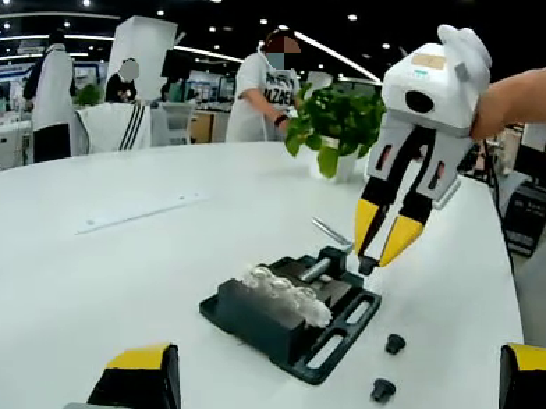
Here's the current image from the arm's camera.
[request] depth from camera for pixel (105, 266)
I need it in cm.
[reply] 33.0cm
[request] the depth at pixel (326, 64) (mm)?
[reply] 5276mm
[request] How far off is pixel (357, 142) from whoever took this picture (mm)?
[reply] 783mm
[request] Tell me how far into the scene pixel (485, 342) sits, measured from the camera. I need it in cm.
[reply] 24.5cm
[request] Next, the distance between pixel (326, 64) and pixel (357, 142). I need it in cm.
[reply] 523.8cm
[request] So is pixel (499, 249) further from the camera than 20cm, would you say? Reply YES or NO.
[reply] YES
